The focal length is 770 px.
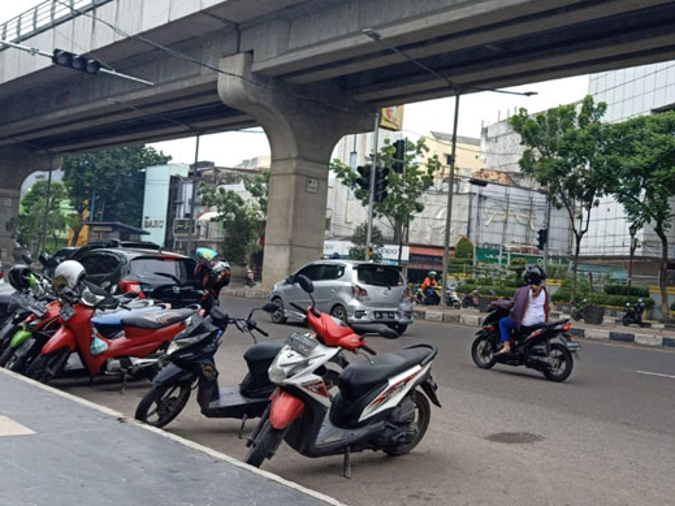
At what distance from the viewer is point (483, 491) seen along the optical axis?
479 cm

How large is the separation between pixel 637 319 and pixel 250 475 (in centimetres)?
2301

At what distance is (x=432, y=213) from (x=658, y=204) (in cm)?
2844

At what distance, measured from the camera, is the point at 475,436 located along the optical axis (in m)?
6.33

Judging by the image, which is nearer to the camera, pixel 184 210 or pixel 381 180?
pixel 381 180

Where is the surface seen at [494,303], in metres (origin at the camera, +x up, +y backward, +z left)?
(-0.69, -10.53, -2.14)

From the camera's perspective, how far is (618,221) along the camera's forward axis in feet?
156

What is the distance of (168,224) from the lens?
6549 cm

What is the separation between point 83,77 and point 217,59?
8.24m

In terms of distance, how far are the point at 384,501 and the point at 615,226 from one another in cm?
4651

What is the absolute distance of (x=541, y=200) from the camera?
56.2m

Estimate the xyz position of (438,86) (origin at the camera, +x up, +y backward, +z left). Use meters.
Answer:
(4.93, -22.91, -3.00)

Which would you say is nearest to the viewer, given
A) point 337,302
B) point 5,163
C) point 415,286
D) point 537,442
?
point 537,442

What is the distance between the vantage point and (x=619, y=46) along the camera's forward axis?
58.5ft

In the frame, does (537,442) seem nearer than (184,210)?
Yes

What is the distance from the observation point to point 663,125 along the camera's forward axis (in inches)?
1040

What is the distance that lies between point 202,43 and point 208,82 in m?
1.24

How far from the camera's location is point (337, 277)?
15.4m

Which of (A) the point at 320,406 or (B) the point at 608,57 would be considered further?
(B) the point at 608,57

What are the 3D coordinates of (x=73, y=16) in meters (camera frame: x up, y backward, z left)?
(7.69, -24.59, 8.58)

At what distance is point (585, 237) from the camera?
51.6 meters

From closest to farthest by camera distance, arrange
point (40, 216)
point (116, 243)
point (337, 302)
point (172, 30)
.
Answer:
1. point (116, 243)
2. point (337, 302)
3. point (172, 30)
4. point (40, 216)

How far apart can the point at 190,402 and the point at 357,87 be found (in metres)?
18.9
